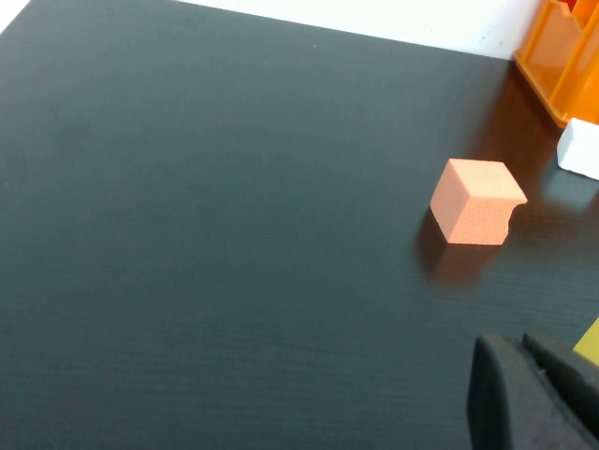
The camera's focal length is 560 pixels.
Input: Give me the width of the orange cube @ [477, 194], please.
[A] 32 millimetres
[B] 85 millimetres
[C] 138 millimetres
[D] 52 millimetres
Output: D
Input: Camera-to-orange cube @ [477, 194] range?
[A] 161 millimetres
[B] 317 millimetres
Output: B
